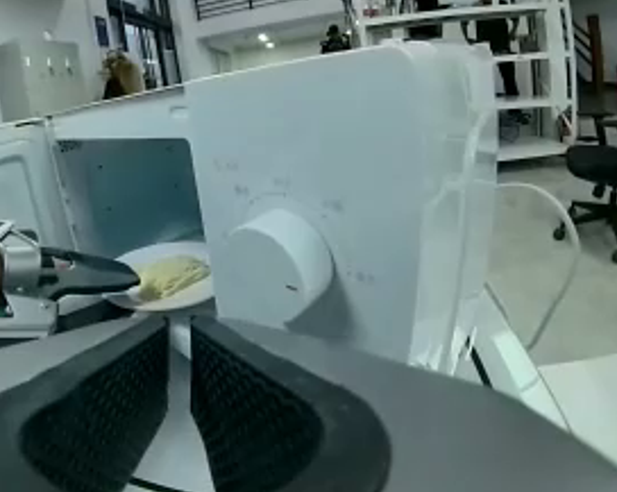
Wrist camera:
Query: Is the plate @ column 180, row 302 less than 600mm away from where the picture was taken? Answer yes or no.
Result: yes
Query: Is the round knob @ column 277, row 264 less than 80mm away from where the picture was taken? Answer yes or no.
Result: no
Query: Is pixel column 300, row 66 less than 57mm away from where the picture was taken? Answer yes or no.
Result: no
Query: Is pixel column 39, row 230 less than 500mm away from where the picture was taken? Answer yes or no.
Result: yes
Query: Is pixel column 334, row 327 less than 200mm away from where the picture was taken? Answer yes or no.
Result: yes
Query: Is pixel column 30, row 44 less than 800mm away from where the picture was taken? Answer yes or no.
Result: no
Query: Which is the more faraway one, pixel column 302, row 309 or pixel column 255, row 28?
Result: pixel column 255, row 28
